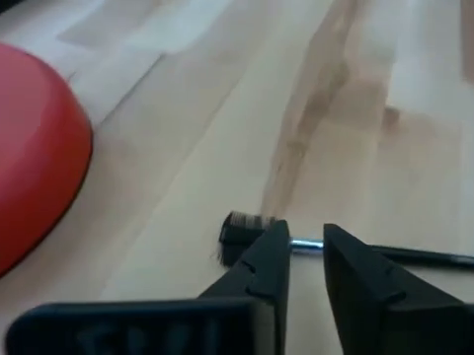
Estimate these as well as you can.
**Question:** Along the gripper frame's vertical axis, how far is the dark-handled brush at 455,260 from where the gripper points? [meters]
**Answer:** down 0.021

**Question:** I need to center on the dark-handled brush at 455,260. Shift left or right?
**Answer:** right

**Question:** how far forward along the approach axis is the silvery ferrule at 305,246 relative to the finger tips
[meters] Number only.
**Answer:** 0.019

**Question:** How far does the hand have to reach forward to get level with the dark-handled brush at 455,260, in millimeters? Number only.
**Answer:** 16

